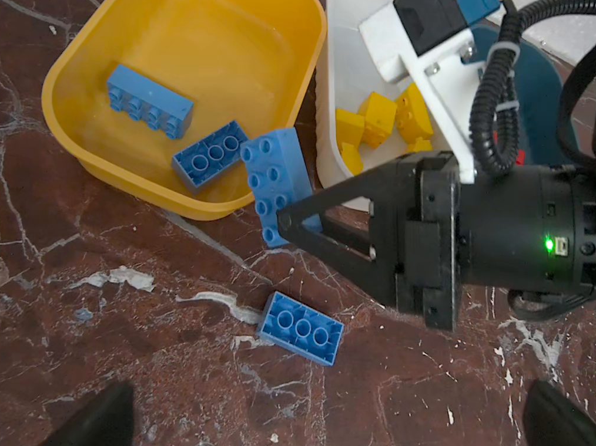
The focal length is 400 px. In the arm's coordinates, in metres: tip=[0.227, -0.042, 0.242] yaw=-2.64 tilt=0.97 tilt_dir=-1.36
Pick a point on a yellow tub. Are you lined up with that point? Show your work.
Yellow tub: at (207, 19)
Spot straight below the gripper: (198, 391)
Error right in the image: about -0.034 m (measured in the arm's xy plane; from this camera angle, the point appears right of the landing spot)
Error up in the image: about 0.320 m
Image right, in the arm's axes = (cos(yaw), sin(yaw)) = (cos(-2.64), sin(-2.64)) = (-0.877, -0.481)
Image up, in the arm's axes = (-sin(yaw), cos(yaw)) = (0.481, -0.877)
Move = error right * image right + error up * image up = -0.034 * (-0.877, -0.481) + 0.320 * (0.481, -0.877) = (0.184, -0.264) m
New position = tip + move = (0.227, -0.042) + (0.184, -0.264) = (0.411, -0.306) m
Length of the move = sqrt(0.184^2 + (-0.264)^2) = 0.322 m
Lined up (within 0.02 m)? 0.322 >= 0.02, so no
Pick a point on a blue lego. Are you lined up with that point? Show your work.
Blue lego: at (273, 156)
Spot straight below the gripper: (198, 391)
Error right in the image: about 0.011 m
Error up in the image: about 0.118 m
Image right, in the arm's axes = (cos(yaw), sin(yaw)) = (cos(-2.64), sin(-2.64)) = (-0.877, -0.481)
Image up, in the arm's axes = (-sin(yaw), cos(yaw)) = (0.481, -0.877)
Move = error right * image right + error up * image up = 0.011 * (-0.877, -0.481) + 0.118 * (0.481, -0.877) = (0.047, -0.109) m
New position = tip + move = (0.227, -0.042) + (0.047, -0.109) = (0.274, -0.151) m
Length of the move = sqrt(0.047^2 + (-0.109)^2) = 0.119 m
Lined up (within 0.02 m)? 0.119 >= 0.02, so no
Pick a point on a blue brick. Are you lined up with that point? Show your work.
Blue brick: at (297, 327)
Spot straight below the gripper: (198, 391)
Error right in the image: about 0.068 m
Error up in the image: about 0.043 m
Image right, in the arm's axes = (cos(yaw), sin(yaw)) = (cos(-2.64), sin(-2.64)) = (-0.877, -0.481)
Image up, in the arm's axes = (-sin(yaw), cos(yaw)) = (0.481, -0.877)
Move = error right * image right + error up * image up = 0.068 * (-0.877, -0.481) + 0.043 * (0.481, -0.877) = (-0.039, -0.070) m
New position = tip + move = (0.227, -0.042) + (-0.039, -0.070) = (0.188, -0.112) m
Length of the move = sqrt((-0.039)^2 + (-0.070)^2) = 0.080 m
Lined up (within 0.02 m)? 0.080 >= 0.02, so no
